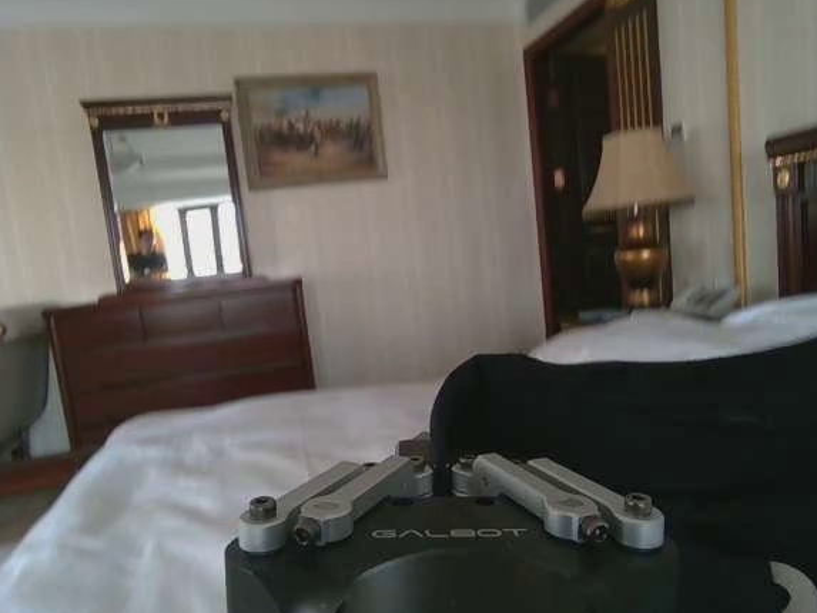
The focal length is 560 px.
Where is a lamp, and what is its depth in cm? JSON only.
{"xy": [638, 180], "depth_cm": 220.8}
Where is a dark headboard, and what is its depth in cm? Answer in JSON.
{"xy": [813, 161], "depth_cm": 176.8}
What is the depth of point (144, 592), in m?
0.597
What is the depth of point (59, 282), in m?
2.937
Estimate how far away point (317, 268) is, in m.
3.292
